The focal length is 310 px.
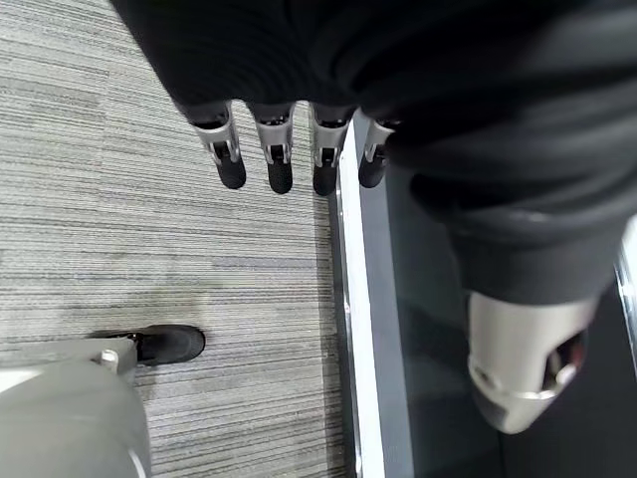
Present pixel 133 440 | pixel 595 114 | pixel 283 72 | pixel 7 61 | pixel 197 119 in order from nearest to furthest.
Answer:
pixel 595 114, pixel 283 72, pixel 197 119, pixel 133 440, pixel 7 61

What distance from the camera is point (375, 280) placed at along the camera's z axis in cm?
60.4

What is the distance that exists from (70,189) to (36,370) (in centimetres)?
47.3

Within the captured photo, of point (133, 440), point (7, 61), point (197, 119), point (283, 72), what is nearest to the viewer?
point (283, 72)

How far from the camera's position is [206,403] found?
58.6cm

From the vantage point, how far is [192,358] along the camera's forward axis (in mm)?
582

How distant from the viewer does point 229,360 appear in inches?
24.31

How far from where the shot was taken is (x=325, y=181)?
17.8cm

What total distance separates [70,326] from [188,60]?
642 millimetres

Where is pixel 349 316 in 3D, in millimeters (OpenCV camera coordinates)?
(44, 112, 580)

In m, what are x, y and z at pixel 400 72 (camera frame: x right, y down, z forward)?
(0.011, -0.028, 0.047)

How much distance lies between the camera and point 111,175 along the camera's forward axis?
599 mm

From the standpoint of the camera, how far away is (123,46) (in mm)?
637

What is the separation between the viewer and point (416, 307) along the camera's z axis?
0.637m

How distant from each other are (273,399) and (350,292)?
0.915ft

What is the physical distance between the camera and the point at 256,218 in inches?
27.55

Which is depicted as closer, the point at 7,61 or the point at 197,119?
the point at 197,119

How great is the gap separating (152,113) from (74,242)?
11.69 inches

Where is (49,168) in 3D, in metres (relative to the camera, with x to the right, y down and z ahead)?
(-0.497, -0.156, 0.560)

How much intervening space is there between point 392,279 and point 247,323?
311 mm

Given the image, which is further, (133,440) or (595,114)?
(133,440)

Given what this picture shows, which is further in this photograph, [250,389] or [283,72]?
[250,389]

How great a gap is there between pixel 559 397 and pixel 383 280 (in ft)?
1.130
